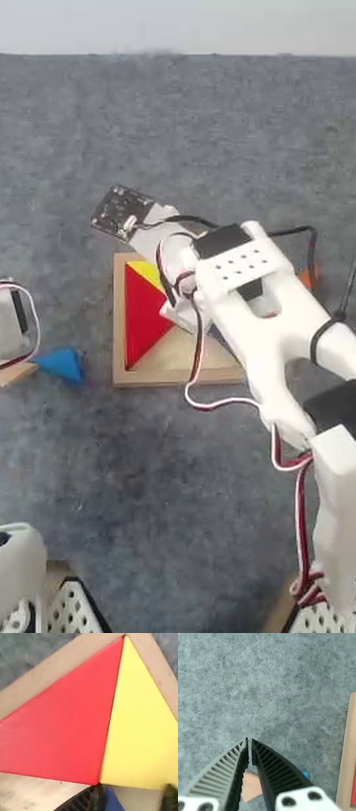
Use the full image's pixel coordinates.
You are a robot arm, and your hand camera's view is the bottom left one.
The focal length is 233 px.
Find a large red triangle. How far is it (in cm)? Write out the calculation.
Location: (50, 738)
Endpoints: (34, 697), (95, 783)
Size in the image = sqrt((95 - 34)**2 + (783 - 697)**2) = 105 px
Actual size ~ 4.9 cm
Depth = focal length * actual size / size in the image = 233 * 4.9 / 105 = 10.9 cm
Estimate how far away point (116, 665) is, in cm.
10.5
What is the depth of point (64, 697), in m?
0.105
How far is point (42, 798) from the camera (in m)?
0.124
